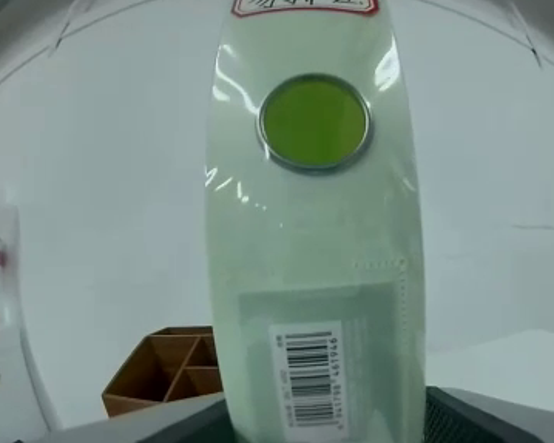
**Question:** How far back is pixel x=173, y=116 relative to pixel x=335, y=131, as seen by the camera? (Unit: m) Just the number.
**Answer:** 0.65

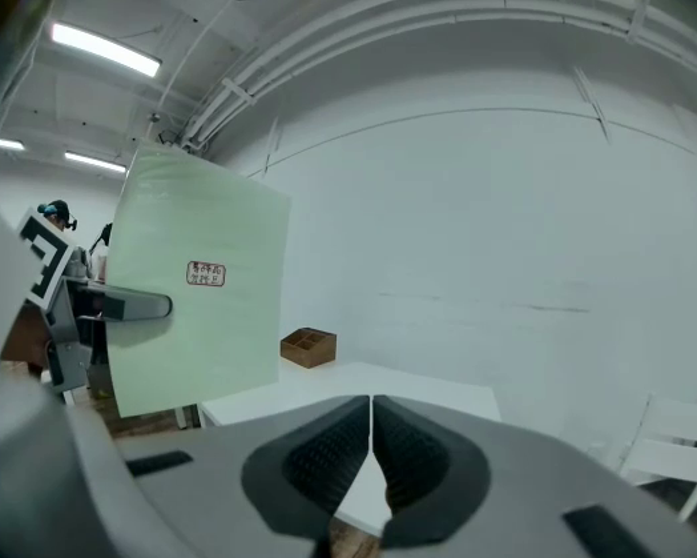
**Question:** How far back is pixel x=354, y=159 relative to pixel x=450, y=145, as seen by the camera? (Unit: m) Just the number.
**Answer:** 0.31

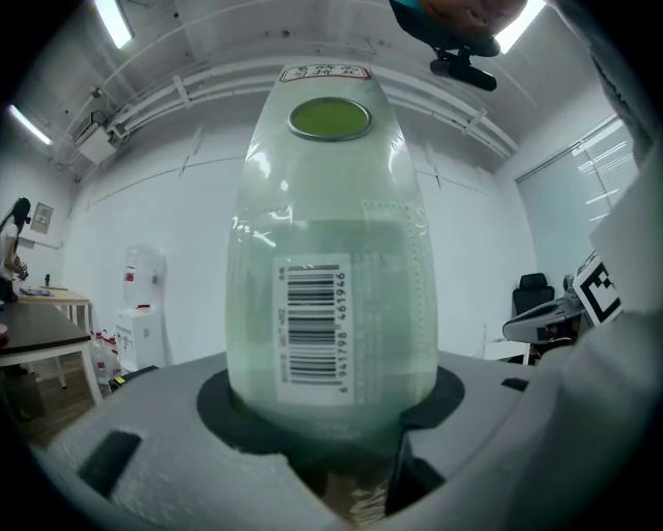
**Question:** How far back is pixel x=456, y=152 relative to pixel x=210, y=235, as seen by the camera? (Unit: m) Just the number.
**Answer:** 0.47

